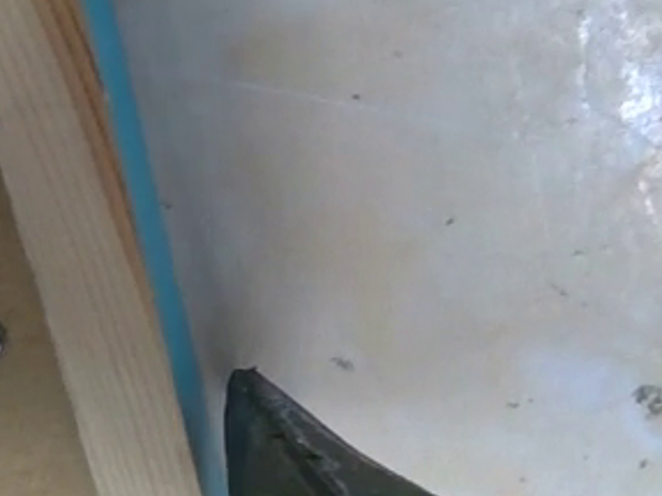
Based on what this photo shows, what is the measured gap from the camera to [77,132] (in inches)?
5.00

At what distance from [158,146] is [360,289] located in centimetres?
3.6

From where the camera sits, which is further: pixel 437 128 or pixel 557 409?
pixel 557 409

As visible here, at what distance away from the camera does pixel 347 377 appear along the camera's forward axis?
0.510ft

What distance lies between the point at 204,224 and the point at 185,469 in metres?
0.039

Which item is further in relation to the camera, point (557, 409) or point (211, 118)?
point (557, 409)

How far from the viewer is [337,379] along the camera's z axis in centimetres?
15.6

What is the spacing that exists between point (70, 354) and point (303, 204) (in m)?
0.041

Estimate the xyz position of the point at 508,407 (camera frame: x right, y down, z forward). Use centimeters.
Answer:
(2.5, 2.4, 16.0)

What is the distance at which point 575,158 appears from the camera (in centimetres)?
14.4

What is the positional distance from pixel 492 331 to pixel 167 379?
48 millimetres

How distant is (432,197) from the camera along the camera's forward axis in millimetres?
145

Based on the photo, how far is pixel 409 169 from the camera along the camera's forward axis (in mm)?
143

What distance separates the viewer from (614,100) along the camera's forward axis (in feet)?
0.463

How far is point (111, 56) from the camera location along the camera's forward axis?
0.128 metres

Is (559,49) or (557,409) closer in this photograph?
(559,49)

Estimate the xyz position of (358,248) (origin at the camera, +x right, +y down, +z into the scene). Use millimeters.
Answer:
(3, 0, 147)

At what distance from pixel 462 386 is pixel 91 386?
55mm

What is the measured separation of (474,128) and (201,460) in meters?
0.063

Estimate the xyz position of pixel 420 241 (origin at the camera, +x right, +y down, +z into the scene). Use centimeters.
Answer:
(1.2, -0.1, 14.7)

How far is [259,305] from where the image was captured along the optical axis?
0.149 metres
